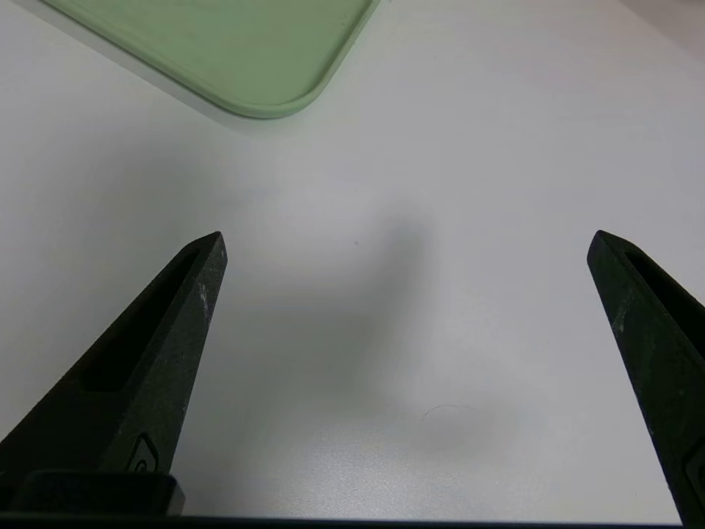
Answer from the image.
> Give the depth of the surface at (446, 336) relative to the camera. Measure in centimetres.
21.4 cm
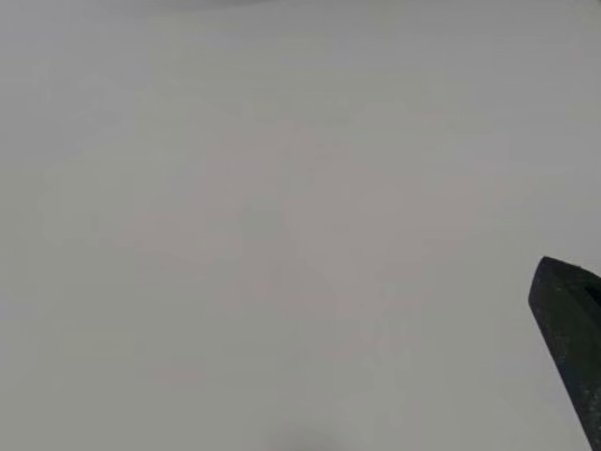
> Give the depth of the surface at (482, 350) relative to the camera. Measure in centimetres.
22.3 cm
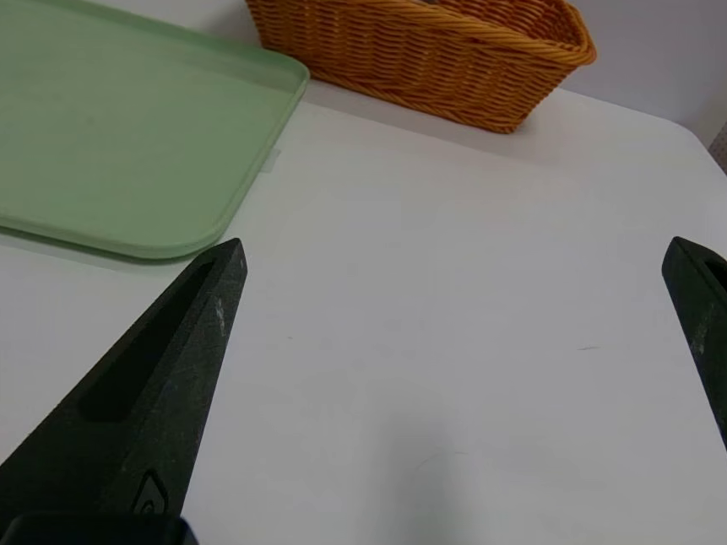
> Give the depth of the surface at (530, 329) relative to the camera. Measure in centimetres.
28.1 cm
